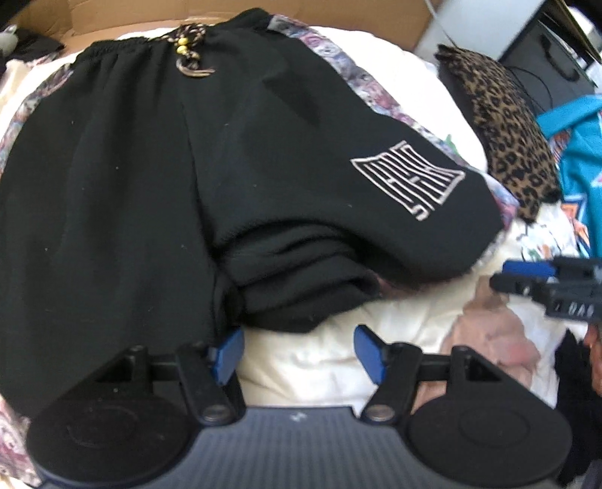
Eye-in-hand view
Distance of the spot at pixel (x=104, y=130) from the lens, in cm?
17.6 centimeters

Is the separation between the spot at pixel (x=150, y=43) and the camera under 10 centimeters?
nope

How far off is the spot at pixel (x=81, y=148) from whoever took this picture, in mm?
168 millimeters

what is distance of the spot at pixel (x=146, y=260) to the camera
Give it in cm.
15.6 centimeters

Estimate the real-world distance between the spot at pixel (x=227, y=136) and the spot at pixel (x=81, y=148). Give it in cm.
13.0 centimeters

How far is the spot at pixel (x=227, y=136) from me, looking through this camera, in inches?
7.5 inches

